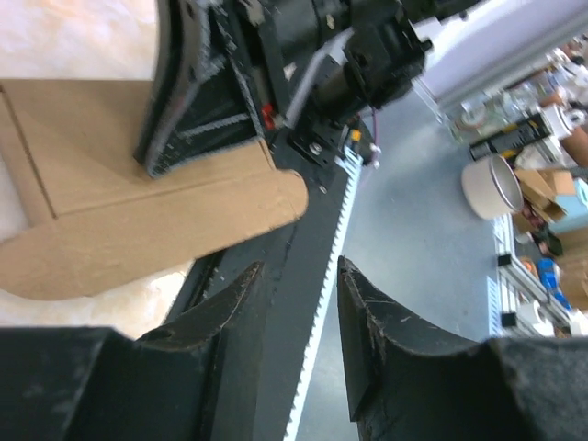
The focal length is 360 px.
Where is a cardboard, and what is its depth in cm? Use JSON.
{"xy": [111, 225], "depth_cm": 21.4}
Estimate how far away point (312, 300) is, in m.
0.367
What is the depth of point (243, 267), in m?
0.329
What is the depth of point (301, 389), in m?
0.325
